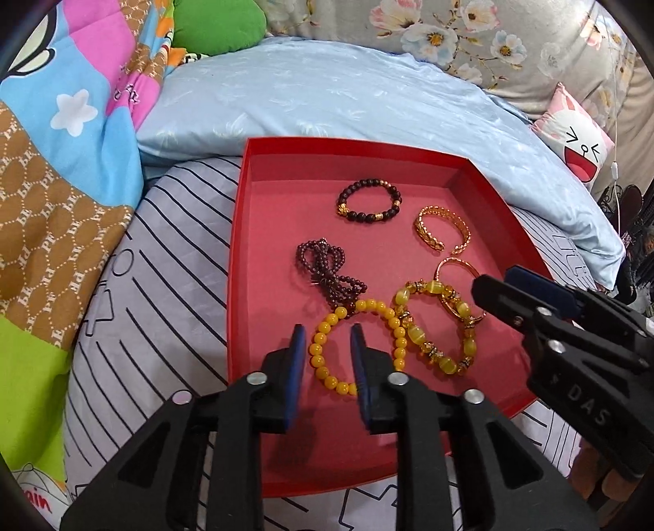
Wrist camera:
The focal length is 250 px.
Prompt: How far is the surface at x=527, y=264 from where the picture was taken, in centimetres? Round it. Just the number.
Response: 17

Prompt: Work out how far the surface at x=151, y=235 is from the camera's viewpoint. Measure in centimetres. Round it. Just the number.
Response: 17

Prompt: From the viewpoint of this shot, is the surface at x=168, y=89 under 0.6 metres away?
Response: yes

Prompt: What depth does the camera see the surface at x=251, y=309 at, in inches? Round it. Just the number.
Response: 6

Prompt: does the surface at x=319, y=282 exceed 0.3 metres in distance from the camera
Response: no

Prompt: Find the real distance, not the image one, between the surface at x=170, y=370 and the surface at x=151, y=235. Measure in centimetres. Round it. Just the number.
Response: 12

